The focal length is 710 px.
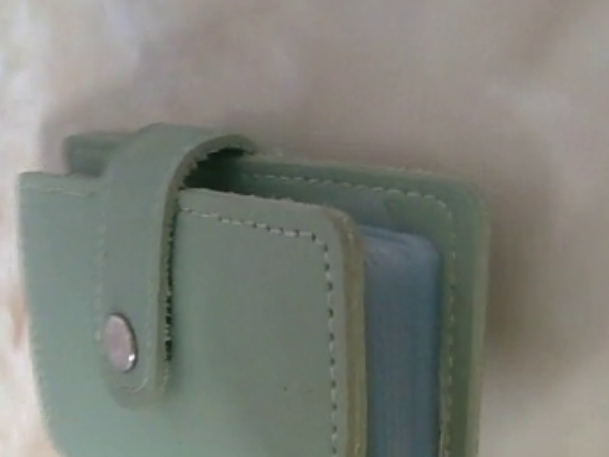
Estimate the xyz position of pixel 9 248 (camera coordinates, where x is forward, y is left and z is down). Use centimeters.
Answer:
(19.1, 7.8, 0.5)

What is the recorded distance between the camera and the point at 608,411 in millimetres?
97

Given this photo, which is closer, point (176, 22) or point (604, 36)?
point (604, 36)

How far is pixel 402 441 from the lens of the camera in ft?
0.33

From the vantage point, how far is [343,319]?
3.76 inches

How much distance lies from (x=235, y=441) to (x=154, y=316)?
0.081ft

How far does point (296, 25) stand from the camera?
115mm

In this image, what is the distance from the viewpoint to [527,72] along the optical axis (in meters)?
0.09

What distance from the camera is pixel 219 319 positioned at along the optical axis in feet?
0.37

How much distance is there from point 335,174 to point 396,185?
0.036ft

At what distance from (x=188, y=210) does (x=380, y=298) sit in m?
0.03

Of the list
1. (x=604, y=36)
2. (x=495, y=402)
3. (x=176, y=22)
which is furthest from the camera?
(x=176, y=22)

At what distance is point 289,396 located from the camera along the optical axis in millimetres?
104

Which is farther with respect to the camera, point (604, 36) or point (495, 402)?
point (495, 402)

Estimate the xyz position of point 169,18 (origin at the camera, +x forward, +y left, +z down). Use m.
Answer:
(0.132, 0.024, -0.038)

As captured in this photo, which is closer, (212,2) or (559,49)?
(559,49)

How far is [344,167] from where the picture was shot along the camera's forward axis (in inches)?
4.21

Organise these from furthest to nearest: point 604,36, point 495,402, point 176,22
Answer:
point 176,22, point 495,402, point 604,36

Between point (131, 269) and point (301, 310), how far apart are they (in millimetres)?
36

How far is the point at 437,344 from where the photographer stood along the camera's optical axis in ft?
0.33

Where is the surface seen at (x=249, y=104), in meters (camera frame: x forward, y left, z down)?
(0.125, 0.009, -0.021)

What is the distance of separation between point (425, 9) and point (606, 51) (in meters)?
0.03
